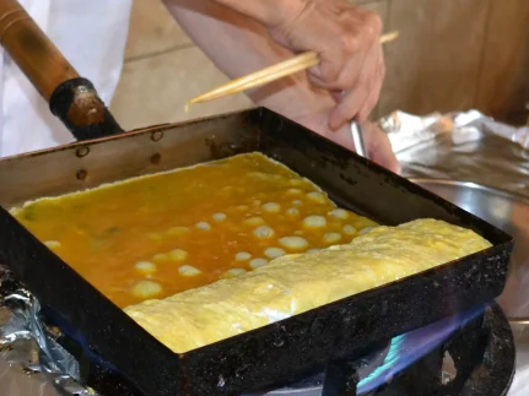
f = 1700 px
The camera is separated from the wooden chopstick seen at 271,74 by 121.6 cm.
